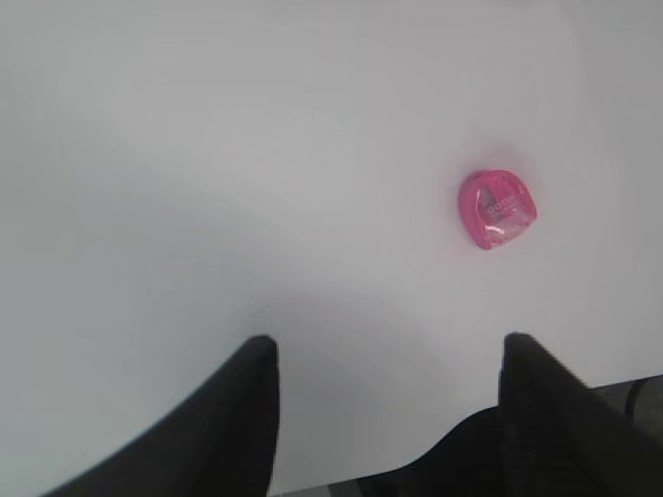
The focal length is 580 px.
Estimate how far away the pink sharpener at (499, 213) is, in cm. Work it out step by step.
Real size ≈ 4.0 cm
Endpoints: (478, 172), (512, 239)
Size in pixels = √((512 - 478)² + (239 - 172)²) = 75 px
Depth = focal length × real size / size in pixels = 580 × 4.0 / 75 = 30.9 cm
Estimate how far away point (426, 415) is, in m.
0.324
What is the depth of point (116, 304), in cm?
27.6
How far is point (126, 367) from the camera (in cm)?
27.8
